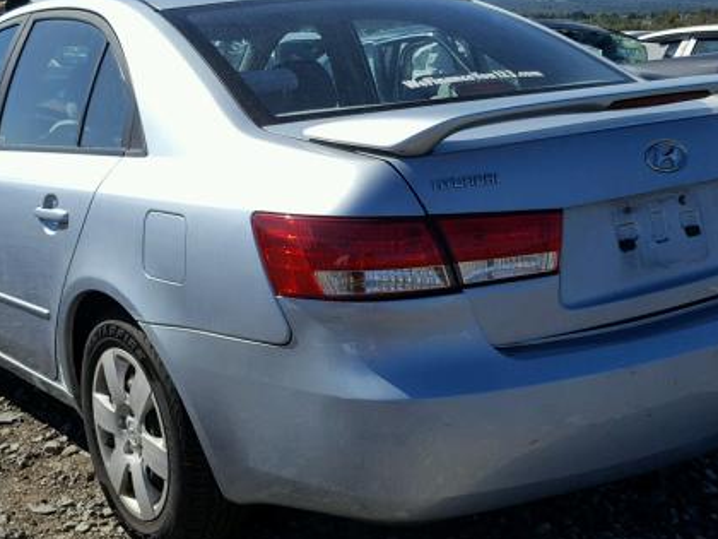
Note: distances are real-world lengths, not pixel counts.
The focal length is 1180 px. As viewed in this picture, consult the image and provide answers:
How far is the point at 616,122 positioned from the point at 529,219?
0.38m

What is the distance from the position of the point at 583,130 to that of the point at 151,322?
117 cm

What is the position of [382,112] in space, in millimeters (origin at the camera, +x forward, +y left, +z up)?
(3127, -61, 416)

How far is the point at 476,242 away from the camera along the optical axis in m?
2.56

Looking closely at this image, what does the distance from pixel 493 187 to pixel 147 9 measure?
1.44 meters

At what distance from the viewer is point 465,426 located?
2540 mm

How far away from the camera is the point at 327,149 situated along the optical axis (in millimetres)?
2723

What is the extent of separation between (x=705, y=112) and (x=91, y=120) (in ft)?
5.81

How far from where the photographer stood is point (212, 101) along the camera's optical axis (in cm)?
306

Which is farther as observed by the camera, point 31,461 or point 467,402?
point 31,461

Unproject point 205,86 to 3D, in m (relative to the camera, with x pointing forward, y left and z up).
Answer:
(3.11, 0.40, 0.48)

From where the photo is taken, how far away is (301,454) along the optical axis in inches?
105

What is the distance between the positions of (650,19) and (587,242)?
6843 cm

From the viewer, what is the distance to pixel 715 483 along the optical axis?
3.56 metres

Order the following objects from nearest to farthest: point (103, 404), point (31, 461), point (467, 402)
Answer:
point (467, 402) → point (103, 404) → point (31, 461)

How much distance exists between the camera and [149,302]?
2.98 m

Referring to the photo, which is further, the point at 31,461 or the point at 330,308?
the point at 31,461

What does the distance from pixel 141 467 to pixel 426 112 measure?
1272mm

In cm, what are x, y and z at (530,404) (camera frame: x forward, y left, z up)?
(257, -37, -29)

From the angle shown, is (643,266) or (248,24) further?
(248,24)

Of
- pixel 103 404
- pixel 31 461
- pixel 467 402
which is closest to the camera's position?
pixel 467 402

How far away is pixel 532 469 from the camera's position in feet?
8.71

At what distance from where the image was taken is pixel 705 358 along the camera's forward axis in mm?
2793
